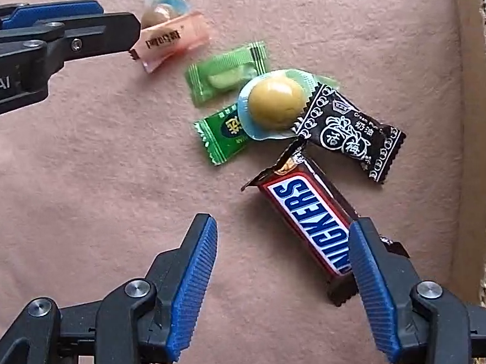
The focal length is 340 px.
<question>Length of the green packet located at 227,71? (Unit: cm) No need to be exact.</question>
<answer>5</answer>
